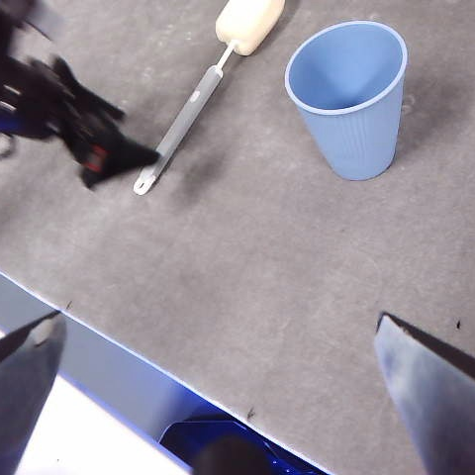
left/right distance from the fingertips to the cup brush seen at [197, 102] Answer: Left 28 mm
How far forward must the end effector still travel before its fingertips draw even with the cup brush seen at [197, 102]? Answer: Around 400 mm
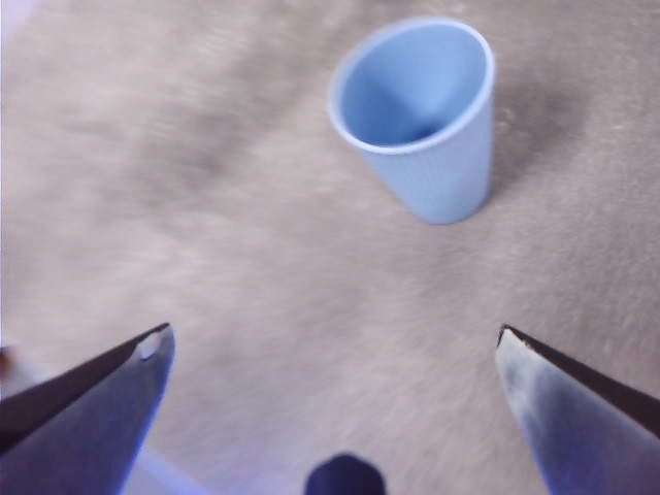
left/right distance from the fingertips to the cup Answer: Right 52 mm
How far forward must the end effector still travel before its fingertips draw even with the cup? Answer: Around 193 mm
